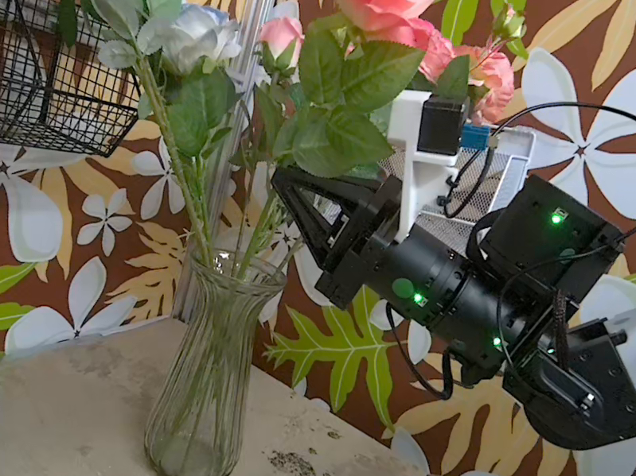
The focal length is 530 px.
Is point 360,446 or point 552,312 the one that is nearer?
point 552,312

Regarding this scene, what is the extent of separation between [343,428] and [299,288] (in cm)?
22.2

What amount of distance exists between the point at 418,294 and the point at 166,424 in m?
0.295

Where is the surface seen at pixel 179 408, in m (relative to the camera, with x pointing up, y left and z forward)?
(-0.161, 0.141, 0.516)

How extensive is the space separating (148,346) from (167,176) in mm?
250

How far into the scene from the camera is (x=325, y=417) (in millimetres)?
752

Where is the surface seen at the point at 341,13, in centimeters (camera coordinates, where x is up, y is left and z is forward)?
(13.3, -1.2, 35.1)

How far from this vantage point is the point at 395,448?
0.799m

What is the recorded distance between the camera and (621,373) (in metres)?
0.347

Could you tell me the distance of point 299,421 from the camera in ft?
2.348

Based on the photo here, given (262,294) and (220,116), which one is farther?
(262,294)

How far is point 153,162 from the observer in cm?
78.4

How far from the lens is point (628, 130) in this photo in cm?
65.3

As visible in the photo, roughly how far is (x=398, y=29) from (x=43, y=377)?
0.540 metres

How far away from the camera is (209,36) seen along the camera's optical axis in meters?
0.421

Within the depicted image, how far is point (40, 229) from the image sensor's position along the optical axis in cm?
64.5

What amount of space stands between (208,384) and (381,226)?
0.809 feet

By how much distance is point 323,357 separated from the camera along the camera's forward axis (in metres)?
0.849

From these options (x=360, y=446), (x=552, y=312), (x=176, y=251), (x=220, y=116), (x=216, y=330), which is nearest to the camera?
(x=552, y=312)

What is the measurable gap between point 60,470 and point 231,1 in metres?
0.654

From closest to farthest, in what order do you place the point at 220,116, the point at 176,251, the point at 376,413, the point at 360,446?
the point at 220,116
the point at 360,446
the point at 376,413
the point at 176,251

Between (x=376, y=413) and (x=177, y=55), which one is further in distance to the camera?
(x=376, y=413)

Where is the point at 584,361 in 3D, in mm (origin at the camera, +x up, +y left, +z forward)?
(-73, -163, 353)
